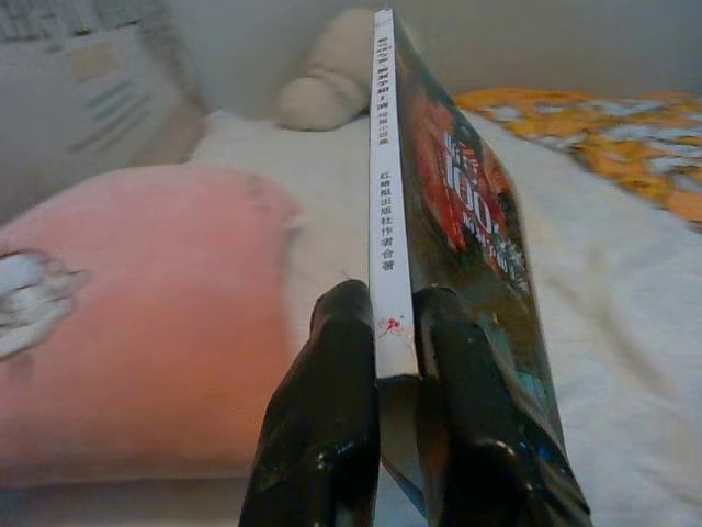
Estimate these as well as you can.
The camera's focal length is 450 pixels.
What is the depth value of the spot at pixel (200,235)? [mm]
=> 400 millimetres.
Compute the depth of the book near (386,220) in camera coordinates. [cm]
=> 10.4 centimetres.
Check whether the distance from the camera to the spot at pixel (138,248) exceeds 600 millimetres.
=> Nope.
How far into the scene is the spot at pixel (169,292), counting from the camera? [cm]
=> 33.5 centimetres.
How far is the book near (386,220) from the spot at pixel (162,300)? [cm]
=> 27.1 centimetres.
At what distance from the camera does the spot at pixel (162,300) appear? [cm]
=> 32.7 centimetres.
